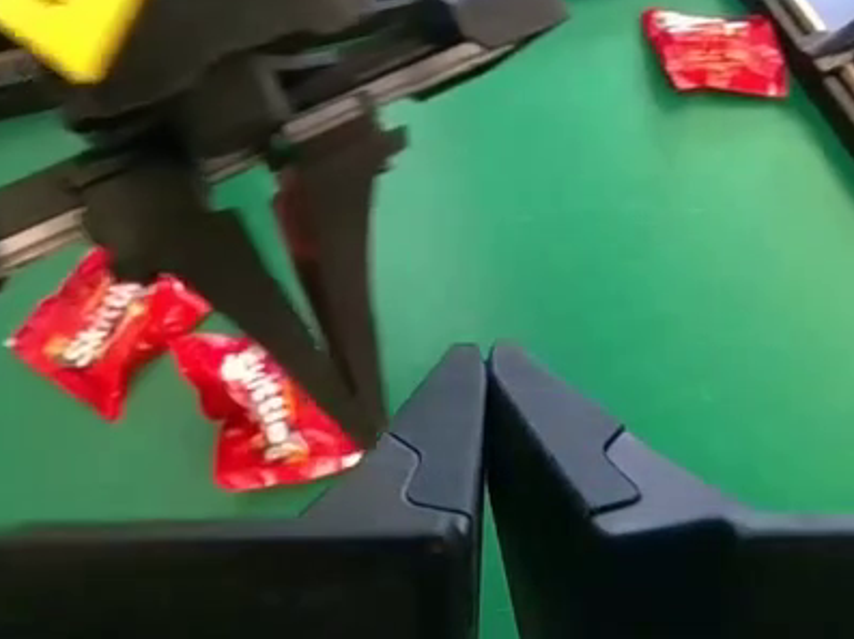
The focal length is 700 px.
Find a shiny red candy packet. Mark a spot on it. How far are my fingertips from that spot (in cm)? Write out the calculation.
Where the fingertips would meet: pixel (492, 373), depth ≈ 10.9 cm
Shiny red candy packet: pixel (719, 54), depth ≈ 42.1 cm
Ahead = object depth − fingertip depth = 42.1 − 10.9 = 31.2 cm
Right of the fingertips ≈ 16.8 cm
Down from the fingertips ≈ -13.9 cm
Distance = √(ahead² + right² + down²) = √(31.2² + 16.8² + (-13.9)²) = 38.1 cm
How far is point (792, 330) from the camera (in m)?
0.356
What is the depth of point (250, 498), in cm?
30.9
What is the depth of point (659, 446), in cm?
32.7
